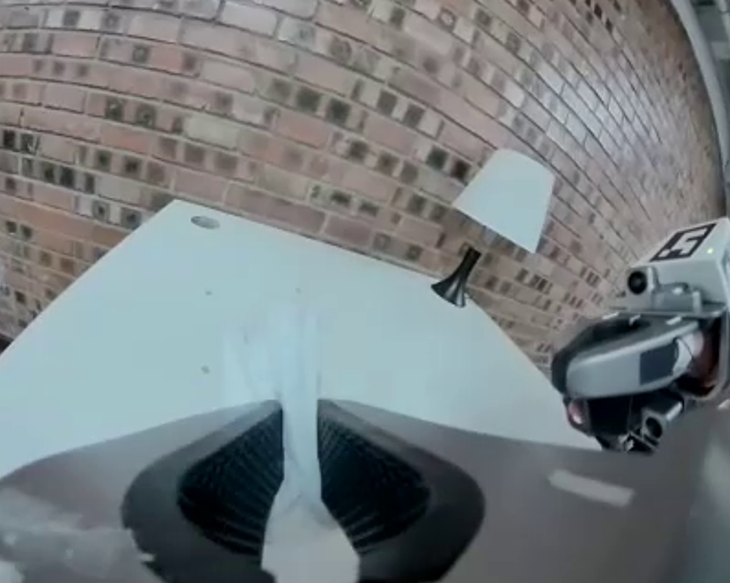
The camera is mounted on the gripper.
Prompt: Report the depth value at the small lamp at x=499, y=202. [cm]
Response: Approximately 55.9 cm.

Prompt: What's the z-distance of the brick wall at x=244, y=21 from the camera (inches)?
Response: 14.0 in, roughly.

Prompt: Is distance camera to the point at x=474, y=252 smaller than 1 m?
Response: yes

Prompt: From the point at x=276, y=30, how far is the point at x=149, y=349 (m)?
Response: Roughly 0.601 m in a straight line.

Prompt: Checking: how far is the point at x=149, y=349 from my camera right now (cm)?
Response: Roughly 19.6 cm.

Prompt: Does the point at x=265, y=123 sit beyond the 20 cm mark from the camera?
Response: yes

